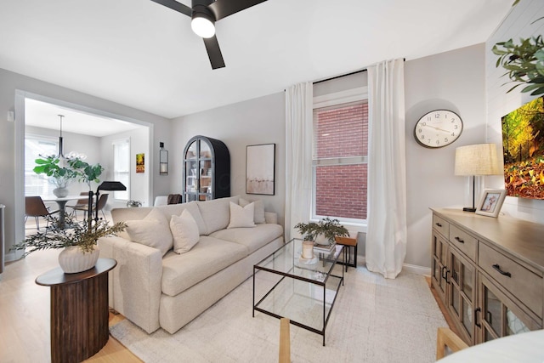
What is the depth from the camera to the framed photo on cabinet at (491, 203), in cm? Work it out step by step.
Edges: (497, 189), (485, 216)
Actual size across the view ≈ 26.0 cm
Size in the image = √((497 - 485)² + (216 - 189)²) = 30 px
Focal length ≈ 200 px
Distance from the camera = focal length · actual size / size in the image = 200 · 26.0 / 30 = 173.3 cm
